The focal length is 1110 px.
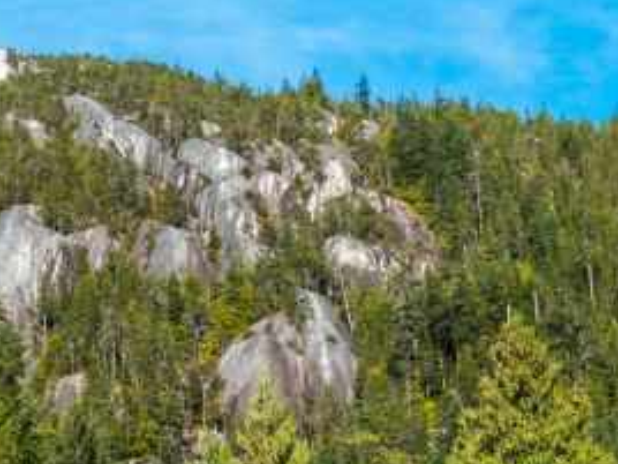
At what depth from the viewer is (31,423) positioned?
63310mm

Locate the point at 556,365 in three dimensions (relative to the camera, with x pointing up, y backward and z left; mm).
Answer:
(-7088, -58704, -13102)

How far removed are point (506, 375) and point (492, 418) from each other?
2697 millimetres

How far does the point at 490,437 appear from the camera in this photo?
56207mm

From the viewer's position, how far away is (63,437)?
2493 inches

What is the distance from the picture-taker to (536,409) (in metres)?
57.4

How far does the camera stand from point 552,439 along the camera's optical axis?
54.7 metres

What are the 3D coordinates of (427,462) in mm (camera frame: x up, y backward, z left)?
(-14223, -68044, -7317)

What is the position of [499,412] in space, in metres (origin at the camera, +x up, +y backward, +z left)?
(-9.17, -56.40, -9.69)

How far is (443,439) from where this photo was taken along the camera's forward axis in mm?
78249

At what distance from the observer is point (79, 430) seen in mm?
63542

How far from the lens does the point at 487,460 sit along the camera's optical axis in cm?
5447

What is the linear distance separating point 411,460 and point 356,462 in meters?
10.3

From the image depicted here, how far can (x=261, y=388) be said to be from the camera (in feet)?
160
